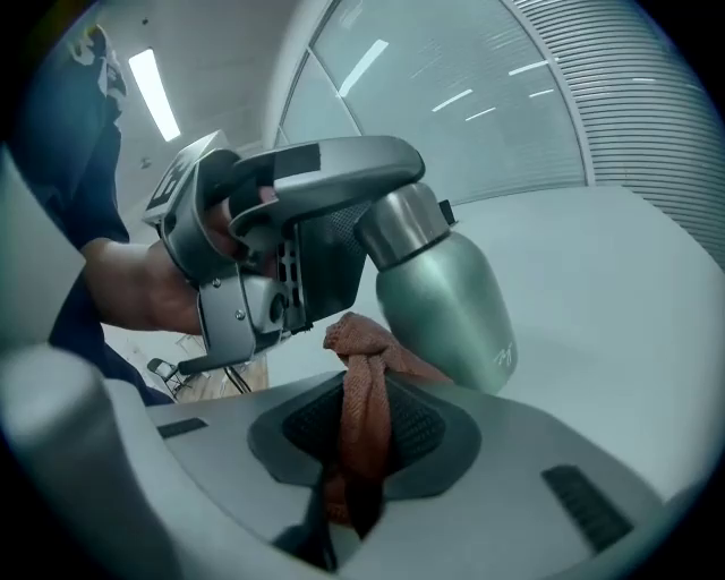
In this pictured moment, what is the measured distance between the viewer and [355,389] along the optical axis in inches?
2.70

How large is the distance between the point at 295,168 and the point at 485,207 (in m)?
0.681

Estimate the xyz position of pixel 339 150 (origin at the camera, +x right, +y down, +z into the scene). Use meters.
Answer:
(-0.016, -0.079, 0.082)

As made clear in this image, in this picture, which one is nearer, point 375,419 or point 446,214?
point 375,419

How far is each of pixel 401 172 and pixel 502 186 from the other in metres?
0.833

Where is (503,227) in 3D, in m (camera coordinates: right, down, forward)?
(0.311, -0.138, 0.318)

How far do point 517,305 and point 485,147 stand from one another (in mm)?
799

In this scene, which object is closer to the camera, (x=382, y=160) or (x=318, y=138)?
(x=382, y=160)

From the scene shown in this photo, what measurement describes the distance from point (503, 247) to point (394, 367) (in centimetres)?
30.4

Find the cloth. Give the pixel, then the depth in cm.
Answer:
(363, 398), 6.7 cm

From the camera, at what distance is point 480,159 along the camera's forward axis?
1.862 ft

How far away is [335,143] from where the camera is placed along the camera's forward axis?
0.267ft

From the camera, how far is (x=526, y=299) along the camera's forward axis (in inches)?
5.74

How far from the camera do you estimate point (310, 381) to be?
0.069 meters

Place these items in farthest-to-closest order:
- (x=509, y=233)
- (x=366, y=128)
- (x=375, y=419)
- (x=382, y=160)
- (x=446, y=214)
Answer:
(x=366, y=128)
(x=446, y=214)
(x=509, y=233)
(x=382, y=160)
(x=375, y=419)

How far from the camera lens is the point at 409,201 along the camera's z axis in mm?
95

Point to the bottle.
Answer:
(444, 298)

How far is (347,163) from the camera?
0.272 feet

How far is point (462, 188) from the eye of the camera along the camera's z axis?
71.4 cm
